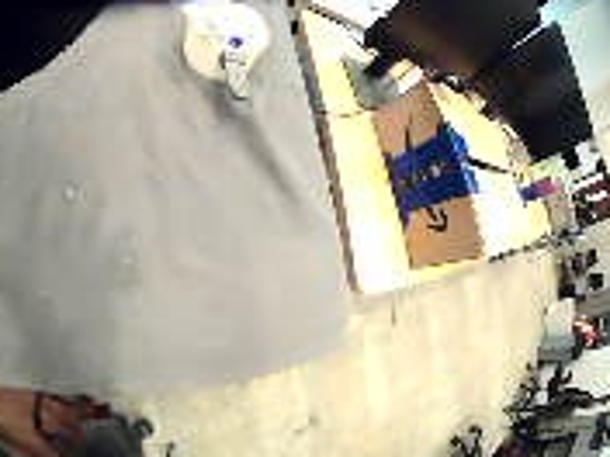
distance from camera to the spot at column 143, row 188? around 272 millimeters
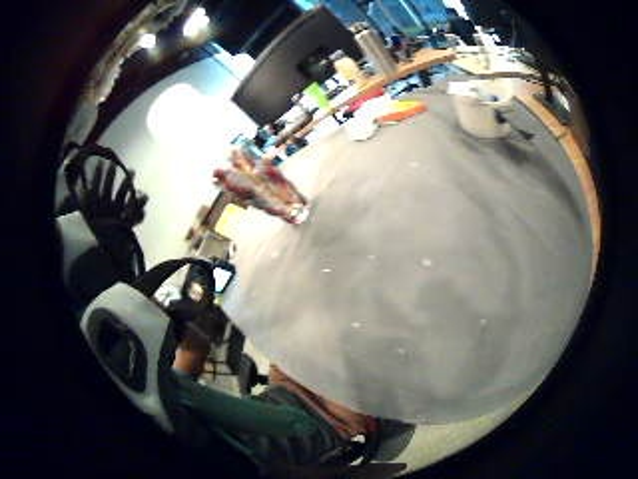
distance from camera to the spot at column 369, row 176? around 330 millimeters
